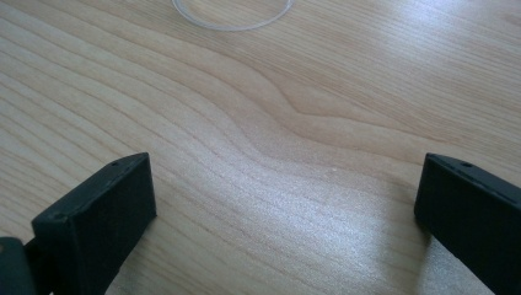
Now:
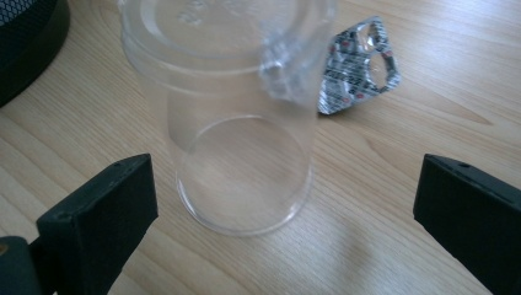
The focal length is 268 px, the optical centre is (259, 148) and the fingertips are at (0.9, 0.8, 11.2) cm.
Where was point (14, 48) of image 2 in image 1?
out of view
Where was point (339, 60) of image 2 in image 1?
out of view
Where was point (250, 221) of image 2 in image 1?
[241, 22]
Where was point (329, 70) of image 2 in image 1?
out of view
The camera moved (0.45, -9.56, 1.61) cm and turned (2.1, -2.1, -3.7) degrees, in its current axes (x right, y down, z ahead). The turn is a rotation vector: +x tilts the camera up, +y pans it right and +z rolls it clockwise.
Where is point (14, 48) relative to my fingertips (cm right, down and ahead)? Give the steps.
Same point in image 1: out of view, so can't triangulate
Depth by eye: about 16.3 cm
Right of the camera: about -15.1 cm
Down from the camera: about -6.1 cm
From the fingertips = (right, down, depth) - fingertips = (-15.1, -6.1, 16.3) - (0.9, 0.8, 11.2) = (-16.0, -6.9, 5.1) cm
Would the fingertips close on that exact spot? no
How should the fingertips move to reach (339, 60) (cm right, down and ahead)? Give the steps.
Same point in image 1: out of view, so can't triangulate
Depth by eye: about 16.4 cm
Right of the camera = (x - centre x) * depth / focal length = (339 - 259) * 16.4 / 268 = 4.9 cm
Down from the camera = (y - centre y) * depth / focal length = (60 - 148) * 16.4 / 268 = -5.4 cm
From the fingertips = (right, down, depth) - fingertips = (4.9, -5.4, 16.4) - (0.9, 0.8, 11.2) = (4.0, -6.2, 5.2) cm
Would the fingertips close on that exact spot? no
